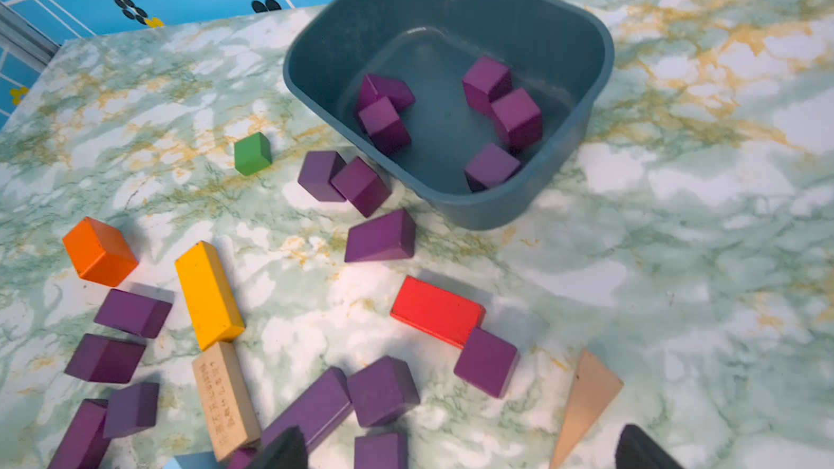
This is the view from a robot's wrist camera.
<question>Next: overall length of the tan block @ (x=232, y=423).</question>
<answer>about 0.072 meters</answer>
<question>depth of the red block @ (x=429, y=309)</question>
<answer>about 0.239 meters</answer>
